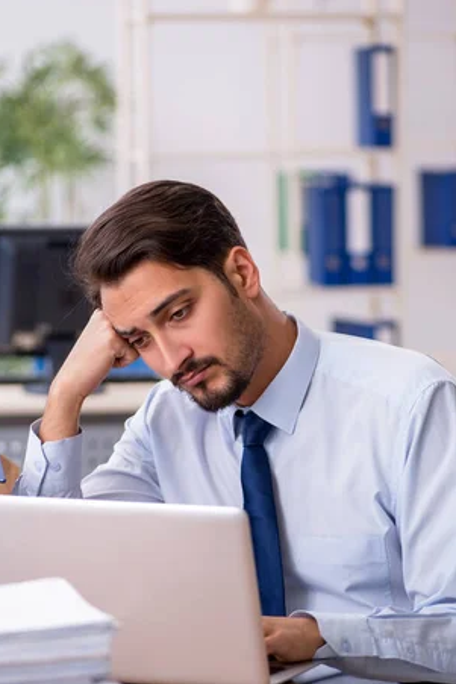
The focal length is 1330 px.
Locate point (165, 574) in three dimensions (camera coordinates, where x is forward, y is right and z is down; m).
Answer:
(1.26, -0.06, 0.22)

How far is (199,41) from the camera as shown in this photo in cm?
675

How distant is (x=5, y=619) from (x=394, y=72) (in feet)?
15.0

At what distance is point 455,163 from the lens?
272 inches

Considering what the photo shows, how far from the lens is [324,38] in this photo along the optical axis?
665 centimetres

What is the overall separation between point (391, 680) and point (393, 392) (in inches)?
14.7

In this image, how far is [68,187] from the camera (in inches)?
253

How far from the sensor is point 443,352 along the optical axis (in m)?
6.39

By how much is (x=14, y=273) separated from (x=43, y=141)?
7.09 feet

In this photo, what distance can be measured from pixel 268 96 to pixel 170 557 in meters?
5.19

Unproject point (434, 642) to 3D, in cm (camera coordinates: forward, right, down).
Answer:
(148, 23, 34)

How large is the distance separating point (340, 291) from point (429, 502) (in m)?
3.76

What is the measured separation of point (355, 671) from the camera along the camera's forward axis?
149cm

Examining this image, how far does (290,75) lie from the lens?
620 cm

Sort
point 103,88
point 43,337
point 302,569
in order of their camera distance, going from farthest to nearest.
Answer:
point 103,88
point 43,337
point 302,569

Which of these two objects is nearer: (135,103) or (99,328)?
(99,328)

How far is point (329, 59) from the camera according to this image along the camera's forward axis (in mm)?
6895

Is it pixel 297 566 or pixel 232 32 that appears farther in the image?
pixel 232 32

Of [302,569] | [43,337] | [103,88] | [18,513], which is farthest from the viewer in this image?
[103,88]

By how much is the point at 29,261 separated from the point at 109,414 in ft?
1.80

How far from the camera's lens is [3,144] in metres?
6.19

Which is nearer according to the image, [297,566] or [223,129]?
[297,566]

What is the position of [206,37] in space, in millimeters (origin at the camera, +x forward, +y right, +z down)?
(6757, -107, -1541)
